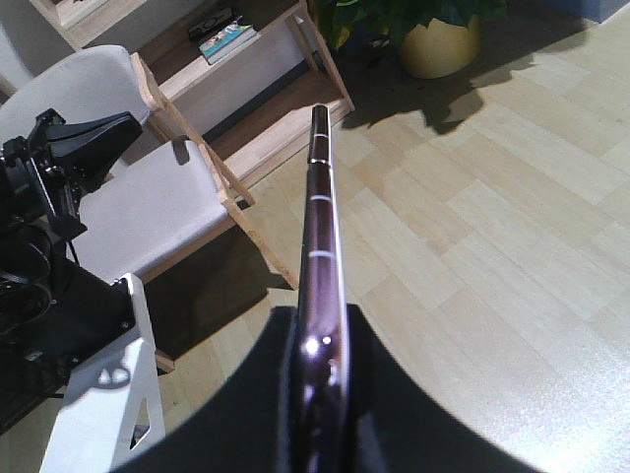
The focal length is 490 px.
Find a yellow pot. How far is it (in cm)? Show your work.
Pixel: (439, 43)
Opposite edges: (399, 51), (479, 46)
Size in pixels = √((479 − 399)² + (51 − 46)²) = 80 px
Actual size ≈ 27.7 cm
Depth = focal length × actual size ÷ size in pixels = 490 × 27.7 ÷ 80 = 169.7 cm
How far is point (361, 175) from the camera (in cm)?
165.6
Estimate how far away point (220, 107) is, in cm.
196.7
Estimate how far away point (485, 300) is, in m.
1.229
